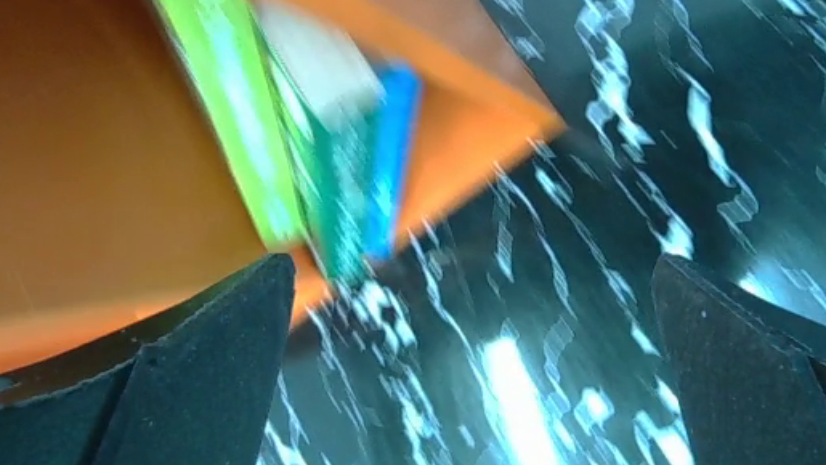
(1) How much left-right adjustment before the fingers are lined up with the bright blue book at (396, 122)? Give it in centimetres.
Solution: 2.8 to the left
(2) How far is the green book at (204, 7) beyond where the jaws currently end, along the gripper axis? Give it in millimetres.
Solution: 73
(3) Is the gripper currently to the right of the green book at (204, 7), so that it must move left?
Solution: yep
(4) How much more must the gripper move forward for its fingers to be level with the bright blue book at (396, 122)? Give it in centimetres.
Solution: 8.4
